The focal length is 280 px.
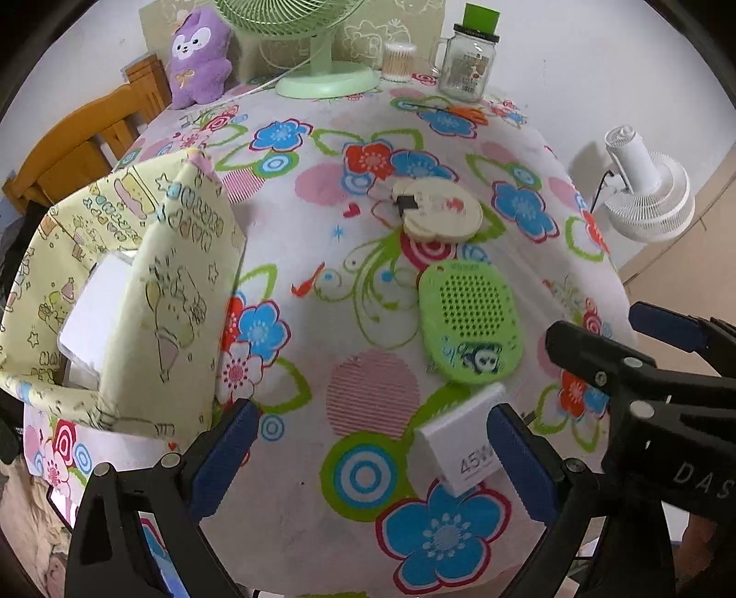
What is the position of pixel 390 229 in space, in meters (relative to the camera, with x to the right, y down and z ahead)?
(0.016, -0.073, 0.216)

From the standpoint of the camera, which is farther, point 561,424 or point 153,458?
point 561,424

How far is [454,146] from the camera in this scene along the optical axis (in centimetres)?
27.5

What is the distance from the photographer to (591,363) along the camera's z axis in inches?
2.90

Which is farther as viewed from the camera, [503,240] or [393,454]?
[503,240]

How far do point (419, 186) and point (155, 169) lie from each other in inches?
8.20

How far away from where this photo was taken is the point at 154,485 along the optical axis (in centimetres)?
5.2

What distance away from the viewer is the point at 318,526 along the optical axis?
13.3 cm

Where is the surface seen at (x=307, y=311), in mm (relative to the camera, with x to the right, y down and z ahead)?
(-42, -7, 185)

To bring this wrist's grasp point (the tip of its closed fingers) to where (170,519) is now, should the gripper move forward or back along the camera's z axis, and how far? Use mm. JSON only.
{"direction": "back", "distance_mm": 89}

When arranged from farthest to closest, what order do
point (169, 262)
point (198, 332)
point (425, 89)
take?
1. point (425, 89)
2. point (198, 332)
3. point (169, 262)

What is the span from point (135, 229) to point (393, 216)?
0.213 metres

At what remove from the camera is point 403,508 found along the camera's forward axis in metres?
0.140

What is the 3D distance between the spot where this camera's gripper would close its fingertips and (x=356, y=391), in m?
0.038

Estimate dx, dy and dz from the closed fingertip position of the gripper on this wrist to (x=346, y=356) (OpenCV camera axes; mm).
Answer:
(-15, -13, 44)

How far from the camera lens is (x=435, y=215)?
21.5 cm

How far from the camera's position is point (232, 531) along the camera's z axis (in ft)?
0.411

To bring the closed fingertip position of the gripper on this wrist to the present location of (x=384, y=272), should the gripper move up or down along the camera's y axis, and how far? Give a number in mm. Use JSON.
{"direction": "up", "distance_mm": 70}

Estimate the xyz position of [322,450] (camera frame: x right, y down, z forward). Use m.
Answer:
(-0.028, 0.075, 0.152)

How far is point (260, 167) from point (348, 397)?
0.788ft

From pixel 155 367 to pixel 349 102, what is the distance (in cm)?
39.7

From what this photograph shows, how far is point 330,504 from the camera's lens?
13.9 centimetres

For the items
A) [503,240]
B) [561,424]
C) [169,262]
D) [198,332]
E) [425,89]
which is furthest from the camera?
[425,89]

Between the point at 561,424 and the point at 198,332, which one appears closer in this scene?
the point at 198,332

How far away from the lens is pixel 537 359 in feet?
0.594

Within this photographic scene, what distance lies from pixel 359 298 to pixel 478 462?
12.8 centimetres

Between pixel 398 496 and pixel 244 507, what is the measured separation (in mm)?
95
